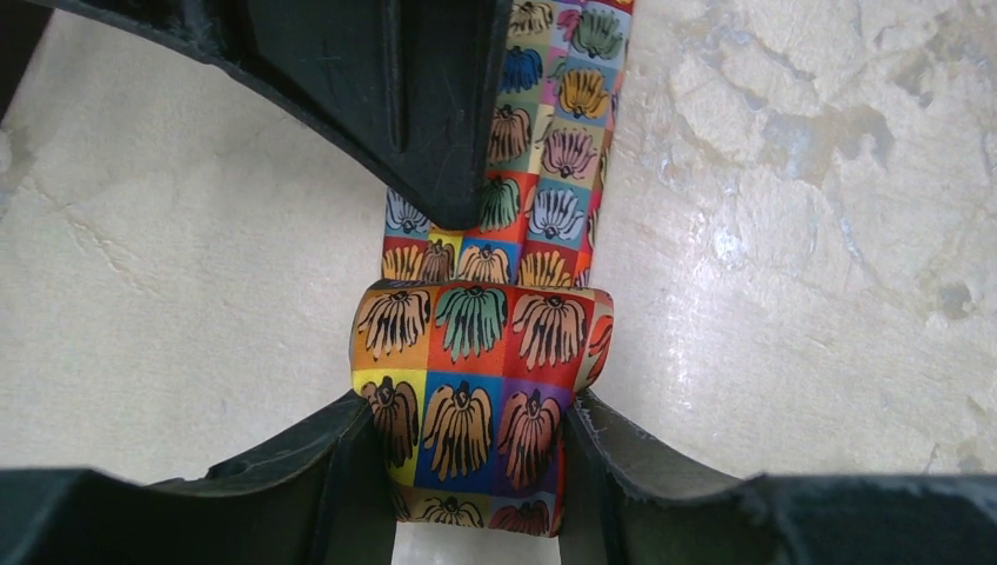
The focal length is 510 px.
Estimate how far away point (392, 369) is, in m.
0.114
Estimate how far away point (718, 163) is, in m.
0.181
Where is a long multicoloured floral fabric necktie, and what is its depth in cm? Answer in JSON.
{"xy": [479, 350], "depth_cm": 11.5}
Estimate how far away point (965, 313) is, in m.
0.176
